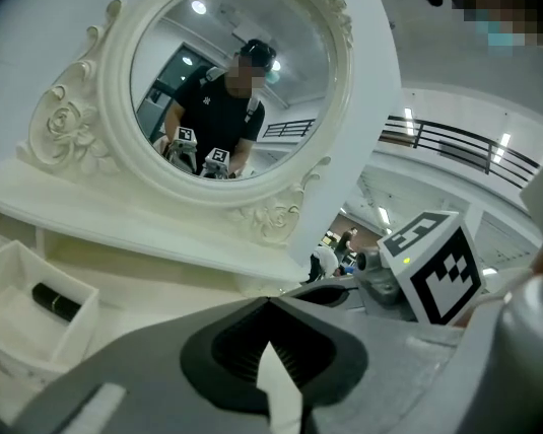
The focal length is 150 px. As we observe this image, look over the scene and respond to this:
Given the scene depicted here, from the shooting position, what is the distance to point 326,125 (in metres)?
0.378

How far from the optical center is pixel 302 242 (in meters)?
0.617

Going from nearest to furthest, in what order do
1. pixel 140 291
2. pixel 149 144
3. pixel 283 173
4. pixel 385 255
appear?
pixel 385 255 → pixel 140 291 → pixel 149 144 → pixel 283 173

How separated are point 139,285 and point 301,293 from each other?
25.6cm

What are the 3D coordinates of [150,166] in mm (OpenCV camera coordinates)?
(-200, -86, 208)

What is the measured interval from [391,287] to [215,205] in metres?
0.302

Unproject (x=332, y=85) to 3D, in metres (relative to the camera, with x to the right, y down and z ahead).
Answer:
(0.179, -0.382, 0.352)

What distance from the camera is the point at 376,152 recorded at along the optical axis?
2.276 metres

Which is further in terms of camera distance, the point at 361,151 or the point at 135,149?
the point at 361,151

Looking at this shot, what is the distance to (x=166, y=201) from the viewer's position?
9.94 inches

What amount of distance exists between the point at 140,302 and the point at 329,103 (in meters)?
0.614

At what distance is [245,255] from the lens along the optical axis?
0.324m

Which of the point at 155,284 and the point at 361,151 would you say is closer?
the point at 155,284

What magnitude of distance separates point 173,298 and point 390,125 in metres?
3.855

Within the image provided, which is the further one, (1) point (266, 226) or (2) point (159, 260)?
(1) point (266, 226)

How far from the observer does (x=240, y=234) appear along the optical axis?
380 millimetres

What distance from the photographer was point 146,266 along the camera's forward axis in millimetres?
235

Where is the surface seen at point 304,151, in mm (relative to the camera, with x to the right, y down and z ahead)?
(88, -172, 381)

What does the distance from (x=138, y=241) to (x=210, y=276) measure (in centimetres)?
19.5

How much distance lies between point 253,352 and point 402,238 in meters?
0.141

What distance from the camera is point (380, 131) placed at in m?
0.628

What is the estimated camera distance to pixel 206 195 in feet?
0.926

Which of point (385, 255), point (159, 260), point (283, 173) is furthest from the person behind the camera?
point (283, 173)
